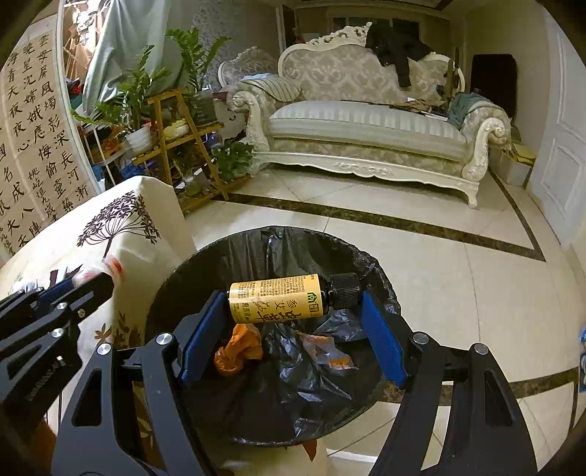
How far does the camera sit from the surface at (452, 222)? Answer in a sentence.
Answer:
The surface at (452, 222) sits 42.6 inches from the camera.
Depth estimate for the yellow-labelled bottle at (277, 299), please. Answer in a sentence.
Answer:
The yellow-labelled bottle at (277, 299) appears at a camera distance of 4.3 inches.
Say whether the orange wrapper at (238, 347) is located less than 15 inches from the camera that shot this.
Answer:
yes
